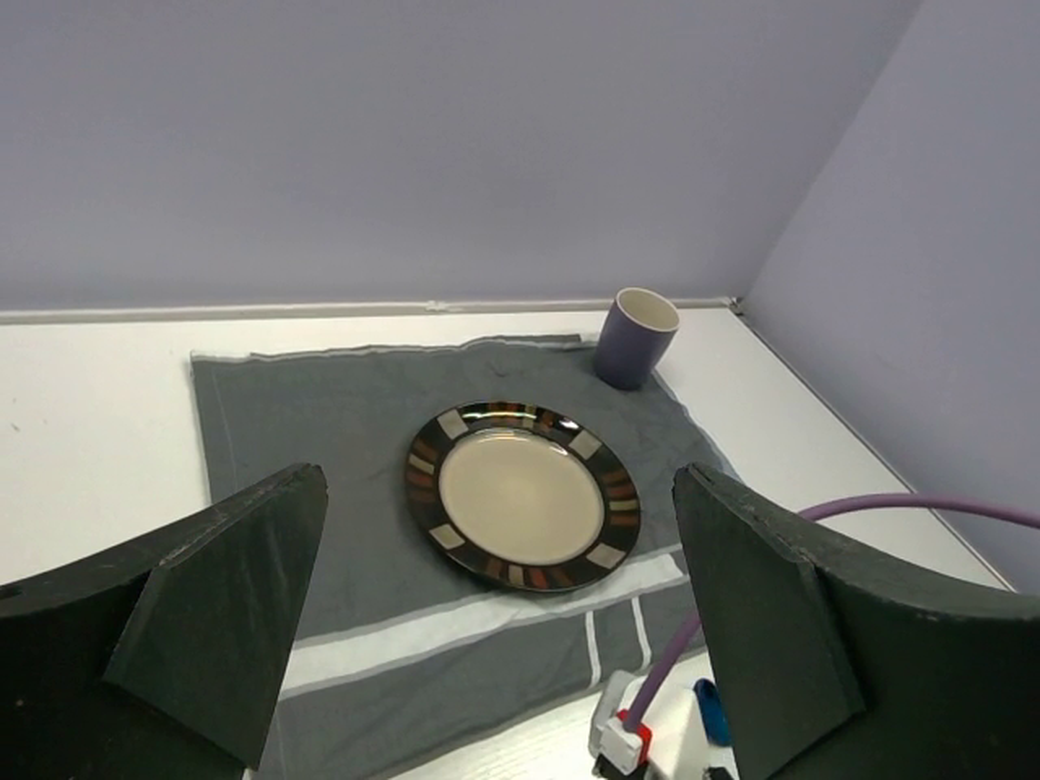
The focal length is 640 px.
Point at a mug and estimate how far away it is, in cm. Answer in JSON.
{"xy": [641, 325], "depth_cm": 70.6}
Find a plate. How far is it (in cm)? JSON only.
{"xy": [522, 496], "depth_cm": 59.1}
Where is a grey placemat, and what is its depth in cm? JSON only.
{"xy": [413, 662], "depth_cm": 45.3}
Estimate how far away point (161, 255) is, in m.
0.63
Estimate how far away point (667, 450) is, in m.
0.70
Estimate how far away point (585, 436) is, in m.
0.66
